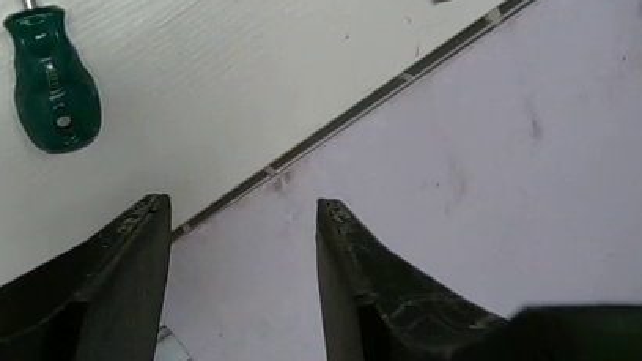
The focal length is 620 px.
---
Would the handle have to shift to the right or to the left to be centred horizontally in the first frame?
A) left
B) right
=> B
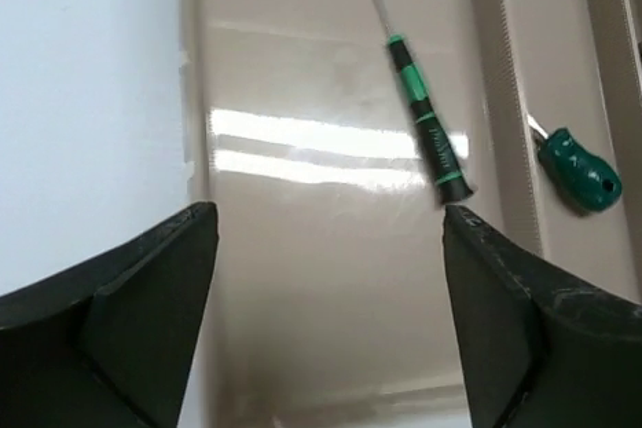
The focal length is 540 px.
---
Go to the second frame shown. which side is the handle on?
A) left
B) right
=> B
